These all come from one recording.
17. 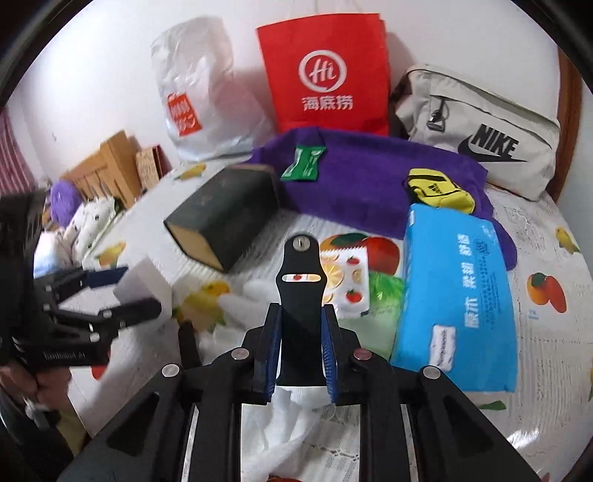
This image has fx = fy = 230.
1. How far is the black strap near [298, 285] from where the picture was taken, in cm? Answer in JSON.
{"estimate_cm": 11.7}
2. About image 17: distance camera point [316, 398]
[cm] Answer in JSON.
{"estimate_cm": 14.0}
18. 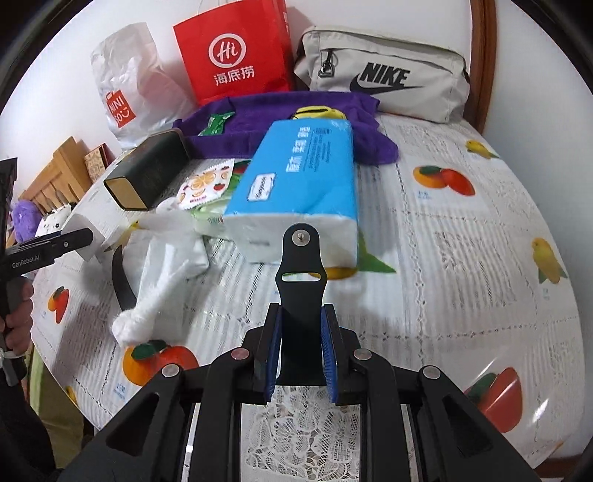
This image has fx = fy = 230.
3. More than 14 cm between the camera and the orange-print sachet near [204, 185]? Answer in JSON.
{"estimate": true}
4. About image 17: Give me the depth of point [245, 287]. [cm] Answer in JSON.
{"estimate_cm": 20.0}
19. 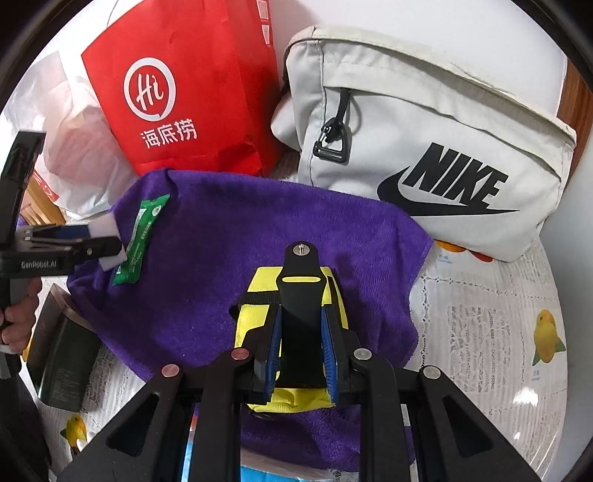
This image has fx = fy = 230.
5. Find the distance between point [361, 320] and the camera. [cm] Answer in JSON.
{"estimate_cm": 13.9}
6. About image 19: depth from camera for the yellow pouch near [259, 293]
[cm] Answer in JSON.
{"estimate_cm": 15.9}
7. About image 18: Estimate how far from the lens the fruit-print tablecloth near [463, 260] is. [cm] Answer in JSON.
{"estimate_cm": 16.0}
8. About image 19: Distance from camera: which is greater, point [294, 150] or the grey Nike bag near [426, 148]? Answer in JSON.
{"estimate": "point [294, 150]"}
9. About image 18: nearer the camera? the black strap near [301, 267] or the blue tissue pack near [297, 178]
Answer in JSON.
{"estimate": "black strap"}
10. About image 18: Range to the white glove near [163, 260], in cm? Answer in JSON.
{"estimate_cm": 16.2}
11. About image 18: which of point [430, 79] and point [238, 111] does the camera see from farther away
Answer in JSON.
{"estimate": "point [238, 111]"}
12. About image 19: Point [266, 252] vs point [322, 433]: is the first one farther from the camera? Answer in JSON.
{"estimate": true}
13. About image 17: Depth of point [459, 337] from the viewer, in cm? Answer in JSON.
{"estimate_cm": 10.0}
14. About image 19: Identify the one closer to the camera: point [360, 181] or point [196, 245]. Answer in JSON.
{"estimate": "point [360, 181]"}
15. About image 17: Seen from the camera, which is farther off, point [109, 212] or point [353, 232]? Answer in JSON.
{"estimate": "point [109, 212]"}
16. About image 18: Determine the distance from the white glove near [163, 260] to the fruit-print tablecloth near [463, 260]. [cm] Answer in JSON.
{"estimate_cm": 25.2}
